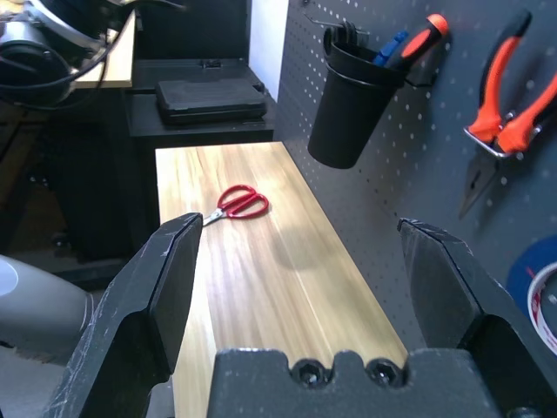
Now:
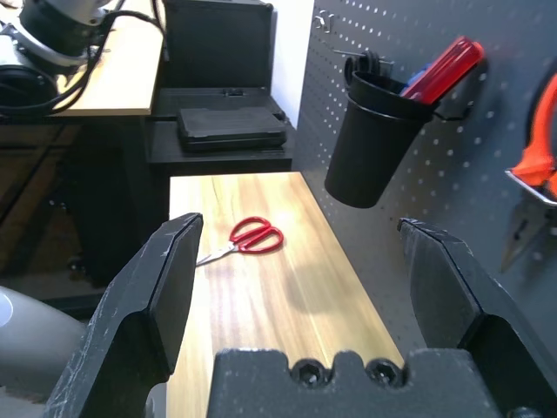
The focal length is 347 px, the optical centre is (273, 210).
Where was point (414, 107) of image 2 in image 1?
[388, 75]
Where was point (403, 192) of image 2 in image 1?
[378, 155]
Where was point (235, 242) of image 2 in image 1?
[223, 209]
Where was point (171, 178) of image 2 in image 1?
[156, 151]
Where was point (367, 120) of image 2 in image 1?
[345, 87]
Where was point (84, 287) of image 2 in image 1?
[70, 263]
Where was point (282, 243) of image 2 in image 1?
[267, 208]
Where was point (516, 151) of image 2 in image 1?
[472, 112]
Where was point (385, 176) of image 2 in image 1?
[362, 139]
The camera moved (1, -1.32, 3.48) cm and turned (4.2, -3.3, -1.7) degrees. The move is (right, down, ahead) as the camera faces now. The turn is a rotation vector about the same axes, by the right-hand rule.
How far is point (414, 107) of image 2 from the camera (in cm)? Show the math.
Same point in image 1: (388, 75)
Lens distortion: small
With the camera's turn undone = (388, 75) rotated by (-4.2, 3.3, 1.7) degrees = (411, 105)
Parallax in x = 411 - 414 = -3 px, too small to triangulate
Depth: about 28.8 cm
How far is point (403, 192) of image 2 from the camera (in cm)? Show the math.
Same point in image 1: (378, 155)
Lens distortion: small
With the camera's turn undone = (378, 155) rotated by (-4.2, 3.3, 1.7) degrees = (400, 183)
Parallax in y = 183 - 192 = -9 px, too small to triangulate
Depth: about 42.5 cm
